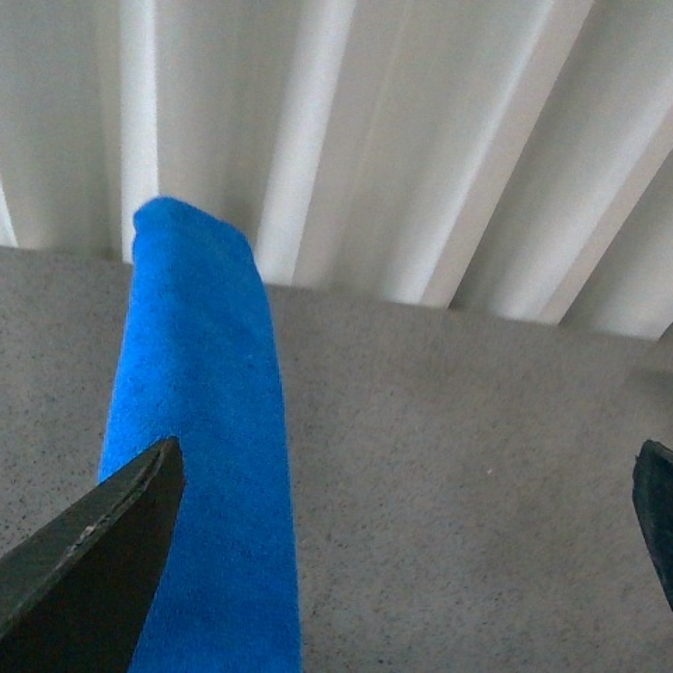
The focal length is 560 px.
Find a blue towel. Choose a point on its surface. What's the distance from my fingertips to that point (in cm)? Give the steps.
Where the fingertips would meet: pixel (401, 463), depth ≈ 10.2 cm
Blue towel: pixel (199, 382), depth ≈ 30.3 cm
Ahead = object depth − fingertip depth = 30.3 − 10.2 = 20.1 cm
Right of the fingertips ≈ -9.2 cm
Down from the fingertips ≈ -0.1 cm
Straight-line distance = √(ahead² + right² + down²) = √(20.1² + (-9.2)² + (-0.1)²) = 22.1 cm
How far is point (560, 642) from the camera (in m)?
0.397
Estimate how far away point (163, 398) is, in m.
0.281
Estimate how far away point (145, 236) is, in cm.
37.6
